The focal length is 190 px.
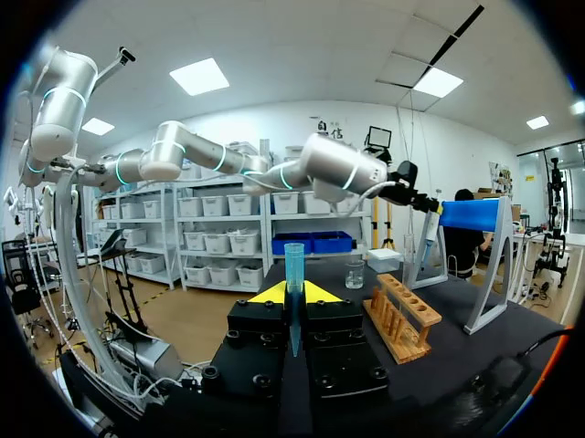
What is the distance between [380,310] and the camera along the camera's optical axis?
0.355m

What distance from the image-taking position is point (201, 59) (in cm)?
137.5

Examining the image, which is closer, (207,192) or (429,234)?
(429,234)

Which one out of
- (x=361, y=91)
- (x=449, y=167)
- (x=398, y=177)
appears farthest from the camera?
(x=449, y=167)

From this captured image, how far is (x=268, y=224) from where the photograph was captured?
2.046 metres

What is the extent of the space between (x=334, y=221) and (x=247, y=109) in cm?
211.7

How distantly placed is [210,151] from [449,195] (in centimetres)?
341.4

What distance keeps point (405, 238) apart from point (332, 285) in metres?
0.372

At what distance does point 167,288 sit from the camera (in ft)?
6.793

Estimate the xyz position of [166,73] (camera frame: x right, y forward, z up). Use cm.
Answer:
(-151.9, 141.6, 164.0)

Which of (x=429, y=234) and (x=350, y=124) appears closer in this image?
(x=429, y=234)

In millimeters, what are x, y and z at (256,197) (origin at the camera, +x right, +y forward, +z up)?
(-470, 2239, 183)

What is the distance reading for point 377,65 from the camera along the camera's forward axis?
1589mm

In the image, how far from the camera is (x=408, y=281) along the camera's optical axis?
30.9 centimetres

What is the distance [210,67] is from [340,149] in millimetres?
2134

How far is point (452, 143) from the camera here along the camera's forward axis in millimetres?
2456

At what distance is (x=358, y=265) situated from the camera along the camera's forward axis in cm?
56.1

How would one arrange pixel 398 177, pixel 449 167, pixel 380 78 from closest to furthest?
pixel 398 177 < pixel 380 78 < pixel 449 167

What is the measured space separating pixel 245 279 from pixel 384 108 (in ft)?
10.408

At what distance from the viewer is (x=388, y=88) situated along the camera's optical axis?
2050 millimetres

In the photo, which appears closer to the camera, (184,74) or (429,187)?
(184,74)

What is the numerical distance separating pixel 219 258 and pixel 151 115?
8.637 feet

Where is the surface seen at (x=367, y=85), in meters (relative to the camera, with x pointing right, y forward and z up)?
(0.957, 2.038, 1.710)
